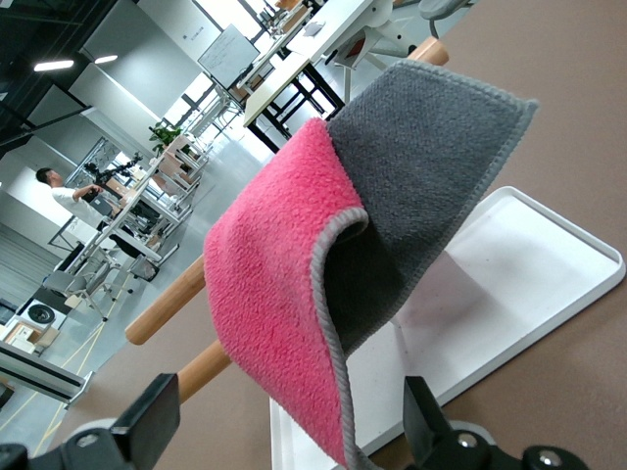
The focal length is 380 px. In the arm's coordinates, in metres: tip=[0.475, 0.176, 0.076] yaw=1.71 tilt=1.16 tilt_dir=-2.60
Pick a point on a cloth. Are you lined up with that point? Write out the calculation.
Cloth: at (293, 256)
Spot straight below the gripper: (292, 382)
Offset right in the image: about 0.041 m
Offset up in the image: about 0.017 m
Image right, in the arm's axes = (cos(yaw), sin(yaw)) = (cos(1.71), sin(1.71)) = (-0.139, 0.990)
Image up, in the arm's axes = (-sin(yaw), cos(yaw)) = (-0.990, -0.139)
Move = offset right * image right + offset up * image up = 0.041 * (-0.139, 0.990) + 0.017 * (-0.990, -0.139) = (-0.023, 0.038) m
Goal = tip + move = (0.475, 0.176) + (-0.023, 0.038) = (0.452, 0.214) m
Distance to move = sqrt((-0.023)^2 + 0.038^2) = 0.044 m
Lined up (within 0.02 m)? 0.044 >= 0.02, so no
